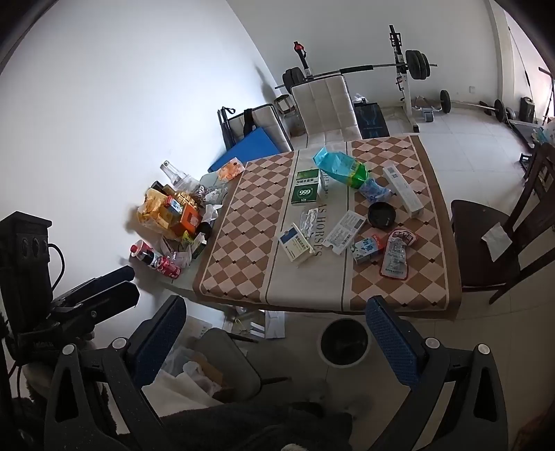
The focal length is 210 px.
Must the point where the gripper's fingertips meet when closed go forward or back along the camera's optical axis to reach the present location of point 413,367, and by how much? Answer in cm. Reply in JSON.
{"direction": "back", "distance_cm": 7.2}

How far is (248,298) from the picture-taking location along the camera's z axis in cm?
64.1

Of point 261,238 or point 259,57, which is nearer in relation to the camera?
point 261,238

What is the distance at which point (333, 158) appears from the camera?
0.69 m

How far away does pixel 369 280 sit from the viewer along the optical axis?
0.51m

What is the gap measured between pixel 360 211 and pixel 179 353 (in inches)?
36.58

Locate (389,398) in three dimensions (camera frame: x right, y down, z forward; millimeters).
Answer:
(599, 876, 763)

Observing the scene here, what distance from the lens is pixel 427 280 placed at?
43.3 cm

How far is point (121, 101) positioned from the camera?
666 mm

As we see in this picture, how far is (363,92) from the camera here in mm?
1908

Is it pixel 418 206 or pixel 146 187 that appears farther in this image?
pixel 146 187

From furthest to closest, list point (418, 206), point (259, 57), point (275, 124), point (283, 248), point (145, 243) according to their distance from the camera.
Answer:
point (259, 57), point (275, 124), point (145, 243), point (283, 248), point (418, 206)

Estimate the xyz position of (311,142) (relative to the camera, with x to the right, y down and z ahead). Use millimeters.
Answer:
(256, -675, 1460)

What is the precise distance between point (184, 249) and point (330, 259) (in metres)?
0.62

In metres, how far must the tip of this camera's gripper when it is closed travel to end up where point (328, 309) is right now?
0.46

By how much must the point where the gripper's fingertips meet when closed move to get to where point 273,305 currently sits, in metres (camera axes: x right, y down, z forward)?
(-0.013, 0.178, 0.490)

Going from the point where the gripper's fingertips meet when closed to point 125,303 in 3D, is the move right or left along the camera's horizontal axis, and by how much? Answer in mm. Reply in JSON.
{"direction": "left", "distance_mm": 108}

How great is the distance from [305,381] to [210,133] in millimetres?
1656

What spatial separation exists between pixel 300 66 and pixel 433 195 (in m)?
2.19

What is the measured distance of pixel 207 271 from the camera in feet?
2.51

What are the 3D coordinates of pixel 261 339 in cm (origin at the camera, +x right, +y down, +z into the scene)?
(-10.1, 69.5, 128.9)

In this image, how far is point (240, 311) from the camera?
1347 millimetres

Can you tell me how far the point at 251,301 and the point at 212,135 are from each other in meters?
1.13

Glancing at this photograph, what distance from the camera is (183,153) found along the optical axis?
107.3cm

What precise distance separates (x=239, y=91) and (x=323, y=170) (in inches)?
54.92

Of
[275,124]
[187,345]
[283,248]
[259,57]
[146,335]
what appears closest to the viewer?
[146,335]

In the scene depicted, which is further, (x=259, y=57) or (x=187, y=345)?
(x=259, y=57)
